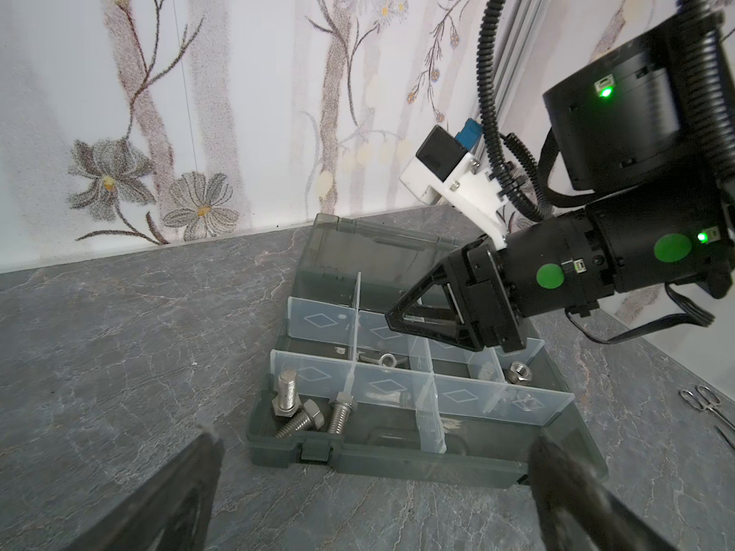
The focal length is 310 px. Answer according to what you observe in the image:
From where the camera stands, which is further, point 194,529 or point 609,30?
point 609,30

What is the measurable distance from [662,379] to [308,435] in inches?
19.43

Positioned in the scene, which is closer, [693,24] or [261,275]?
[693,24]

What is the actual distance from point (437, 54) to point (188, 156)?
1.491 feet

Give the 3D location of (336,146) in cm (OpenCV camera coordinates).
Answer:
(-5.2, -20.9, 53.1)

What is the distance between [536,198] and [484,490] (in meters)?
0.231

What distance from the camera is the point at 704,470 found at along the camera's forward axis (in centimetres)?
32.8

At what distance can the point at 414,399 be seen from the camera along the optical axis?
29.2 cm

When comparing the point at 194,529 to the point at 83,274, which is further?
the point at 83,274

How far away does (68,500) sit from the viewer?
210 mm

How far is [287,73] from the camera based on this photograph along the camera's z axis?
16.92 inches

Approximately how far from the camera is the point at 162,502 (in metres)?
0.074

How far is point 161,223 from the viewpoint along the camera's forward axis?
1.415 ft

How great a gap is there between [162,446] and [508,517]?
28.3 cm

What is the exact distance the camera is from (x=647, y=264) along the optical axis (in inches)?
6.23

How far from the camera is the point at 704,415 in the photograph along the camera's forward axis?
0.389 metres

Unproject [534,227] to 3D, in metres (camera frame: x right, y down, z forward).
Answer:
(0.108, -0.029, 0.197)

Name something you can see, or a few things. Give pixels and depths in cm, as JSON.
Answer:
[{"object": "organizer box", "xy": [399, 460], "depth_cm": 23.3}]
